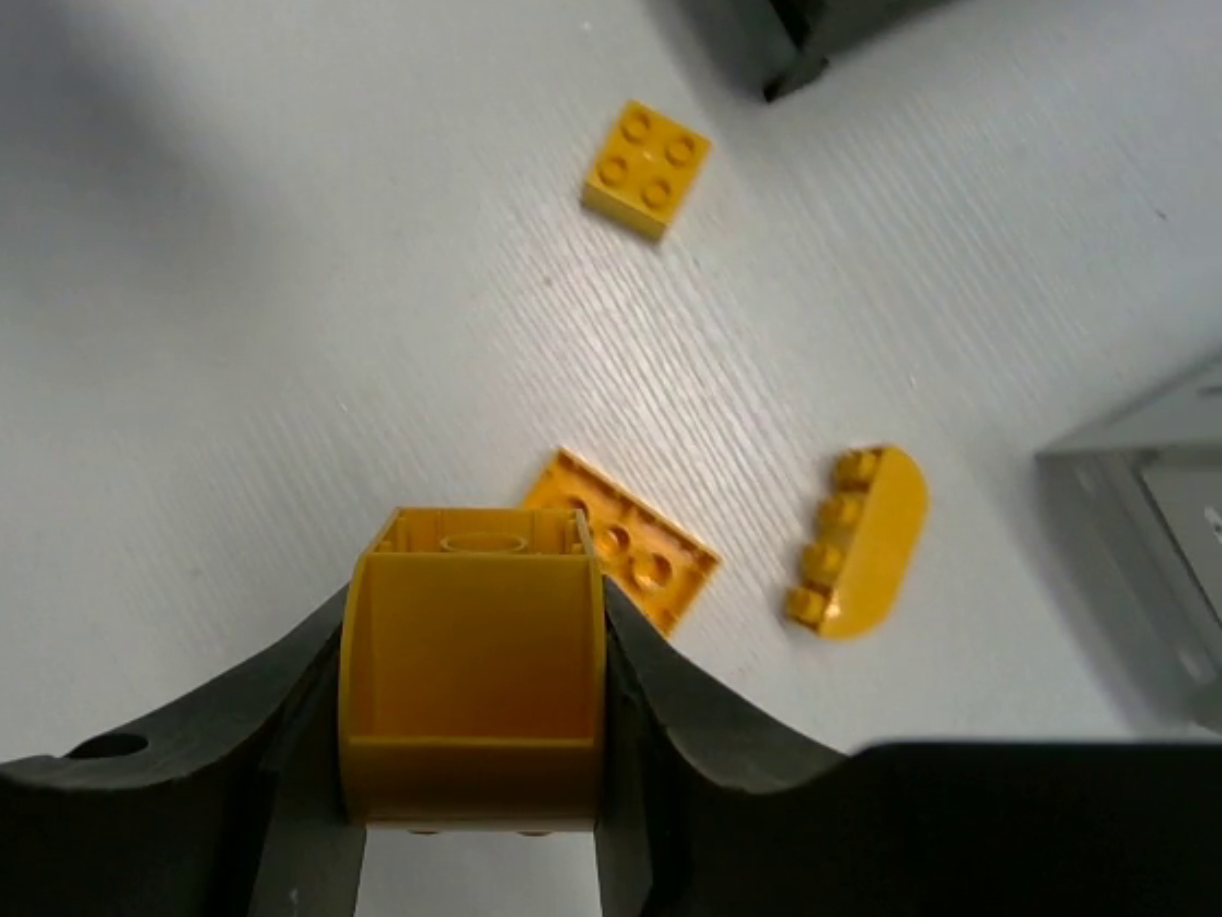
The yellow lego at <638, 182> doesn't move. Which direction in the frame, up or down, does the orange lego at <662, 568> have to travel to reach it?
Up
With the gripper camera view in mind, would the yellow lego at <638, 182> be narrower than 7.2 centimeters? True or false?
True
